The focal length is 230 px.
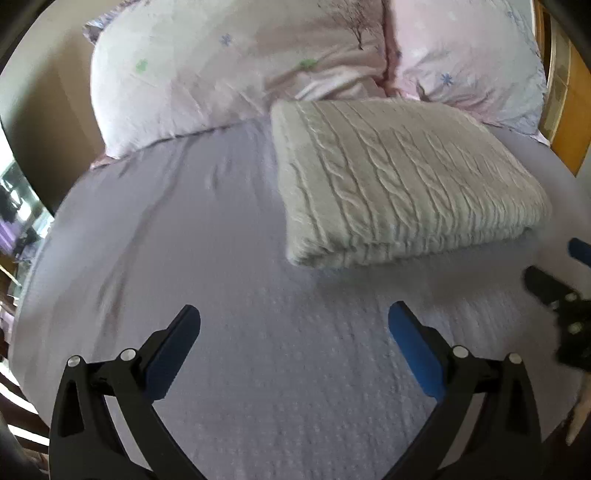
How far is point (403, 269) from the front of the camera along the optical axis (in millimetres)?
135

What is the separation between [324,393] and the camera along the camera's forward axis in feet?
0.319

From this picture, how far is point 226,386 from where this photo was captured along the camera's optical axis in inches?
4.05

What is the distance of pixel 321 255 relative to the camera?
119mm

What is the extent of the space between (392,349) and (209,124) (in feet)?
1.129

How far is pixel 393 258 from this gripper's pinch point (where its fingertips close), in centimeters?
6.8

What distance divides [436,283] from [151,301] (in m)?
0.194

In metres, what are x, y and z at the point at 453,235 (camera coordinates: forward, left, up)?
(0.121, -0.102, 0.005)

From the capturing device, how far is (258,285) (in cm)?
13.9

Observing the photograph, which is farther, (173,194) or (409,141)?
(173,194)

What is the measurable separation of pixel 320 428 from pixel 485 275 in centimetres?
14.6

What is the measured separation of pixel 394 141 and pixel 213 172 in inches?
6.89

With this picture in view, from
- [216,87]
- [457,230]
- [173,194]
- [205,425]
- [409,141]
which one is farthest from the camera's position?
[216,87]

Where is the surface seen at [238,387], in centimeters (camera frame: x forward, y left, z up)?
(10.2, 2.9, -7.7)

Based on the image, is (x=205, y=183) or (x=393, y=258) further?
(x=205, y=183)

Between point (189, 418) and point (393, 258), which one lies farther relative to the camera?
point (393, 258)

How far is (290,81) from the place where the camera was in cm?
26.0

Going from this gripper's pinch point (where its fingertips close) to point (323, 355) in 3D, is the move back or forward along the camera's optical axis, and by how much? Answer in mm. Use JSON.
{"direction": "back", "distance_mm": 21}

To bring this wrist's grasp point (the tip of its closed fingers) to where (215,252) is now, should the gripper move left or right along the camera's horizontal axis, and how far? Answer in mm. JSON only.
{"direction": "left", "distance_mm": 56}

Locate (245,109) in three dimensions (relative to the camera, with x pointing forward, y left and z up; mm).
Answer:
(281, 69, 190)

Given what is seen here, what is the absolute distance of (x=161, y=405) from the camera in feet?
0.307

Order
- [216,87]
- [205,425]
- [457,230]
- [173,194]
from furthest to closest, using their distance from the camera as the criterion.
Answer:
[216,87]
[173,194]
[457,230]
[205,425]

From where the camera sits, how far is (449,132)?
153 millimetres

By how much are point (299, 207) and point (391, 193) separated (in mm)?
52

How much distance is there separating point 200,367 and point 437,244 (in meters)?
0.164

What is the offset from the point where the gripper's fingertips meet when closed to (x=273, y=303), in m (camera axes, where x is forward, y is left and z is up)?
(0.001, 0.012, -0.001)

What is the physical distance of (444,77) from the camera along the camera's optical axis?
240 mm
